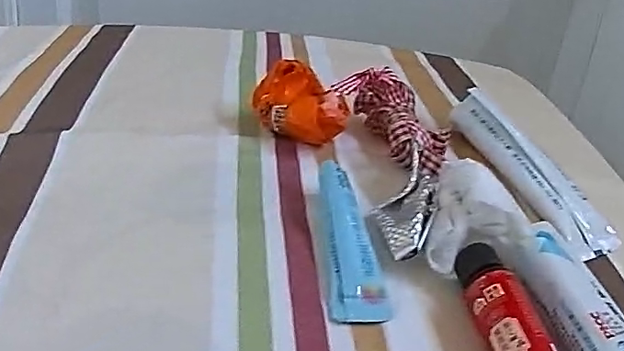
In the photo, does the orange wrapper lie right or left of the red-white checked scrap?
left

Does moving the red-white checked scrap to where the red bottle is mean moving it farther from the camera or closer to the camera?
closer

Look at the red bottle: is the orange wrapper to its left or its right in the photo?
left

Thinking about the orange wrapper, would the red bottle need to go farther away from the camera or closer to the camera to end up in the same spot?
farther

